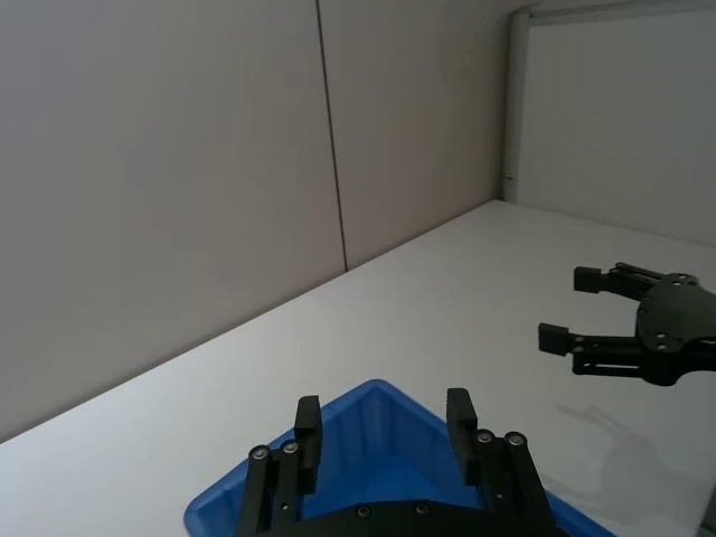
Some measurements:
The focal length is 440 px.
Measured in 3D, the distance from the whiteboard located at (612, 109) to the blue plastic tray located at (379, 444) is 0.669m.
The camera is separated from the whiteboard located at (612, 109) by 0.725m.
